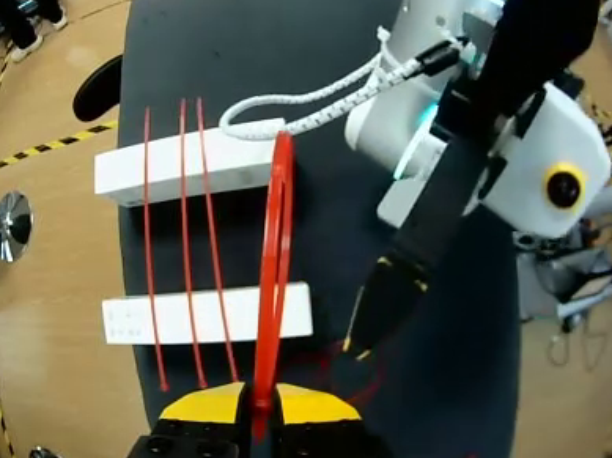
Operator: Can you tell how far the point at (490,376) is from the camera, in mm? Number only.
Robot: 497
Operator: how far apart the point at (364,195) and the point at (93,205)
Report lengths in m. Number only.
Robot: 1.280
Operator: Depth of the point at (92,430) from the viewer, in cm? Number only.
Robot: 113.6
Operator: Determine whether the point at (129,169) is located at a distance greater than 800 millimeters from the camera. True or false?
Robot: False
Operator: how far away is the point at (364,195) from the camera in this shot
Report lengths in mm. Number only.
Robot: 528
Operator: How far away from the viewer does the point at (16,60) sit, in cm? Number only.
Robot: 134.1
